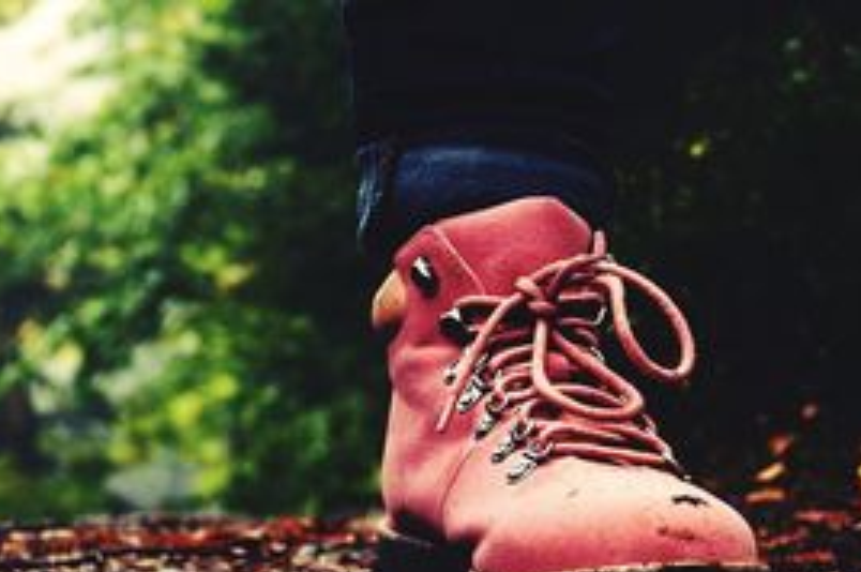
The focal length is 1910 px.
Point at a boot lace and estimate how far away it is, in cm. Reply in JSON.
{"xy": [560, 364], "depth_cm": 74.9}
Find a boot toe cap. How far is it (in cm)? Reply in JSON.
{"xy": [612, 525], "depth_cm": 66.9}
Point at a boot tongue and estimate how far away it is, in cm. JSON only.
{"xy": [515, 239], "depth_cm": 76.5}
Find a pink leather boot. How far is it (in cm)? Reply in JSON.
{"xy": [544, 448], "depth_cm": 72.4}
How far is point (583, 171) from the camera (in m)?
0.80
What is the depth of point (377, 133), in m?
0.82
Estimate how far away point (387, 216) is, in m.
0.81
